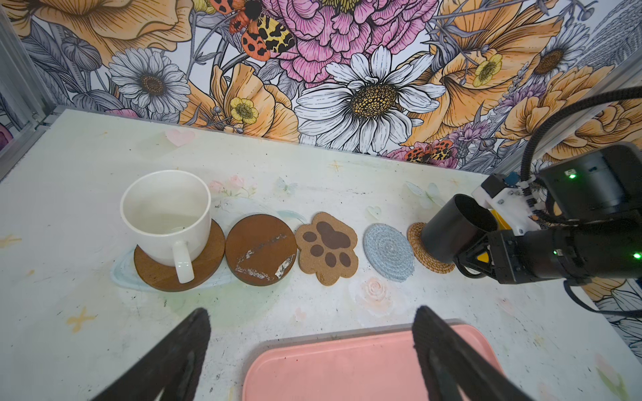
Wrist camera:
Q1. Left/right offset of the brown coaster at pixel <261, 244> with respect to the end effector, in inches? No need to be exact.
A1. My estimate is 3 inches to the left.

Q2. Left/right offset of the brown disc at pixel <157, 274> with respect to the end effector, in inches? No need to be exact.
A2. My estimate is 8 inches to the left.

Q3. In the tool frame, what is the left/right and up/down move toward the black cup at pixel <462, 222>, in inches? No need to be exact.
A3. Go 10 inches to the right and 5 inches down.

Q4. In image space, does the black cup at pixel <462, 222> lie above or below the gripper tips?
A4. In the image, the black cup at pixel <462, 222> is above the gripper tips.

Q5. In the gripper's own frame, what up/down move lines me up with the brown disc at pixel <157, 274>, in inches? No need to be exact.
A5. It's 5 inches down.

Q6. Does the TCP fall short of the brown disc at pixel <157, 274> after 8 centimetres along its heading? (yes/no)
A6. yes

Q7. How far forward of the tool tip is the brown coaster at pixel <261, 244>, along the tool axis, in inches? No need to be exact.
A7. Still 9 inches.

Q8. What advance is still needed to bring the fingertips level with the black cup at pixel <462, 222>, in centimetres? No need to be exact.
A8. It's 24 centimetres.

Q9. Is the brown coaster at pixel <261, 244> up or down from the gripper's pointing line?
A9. It's down.

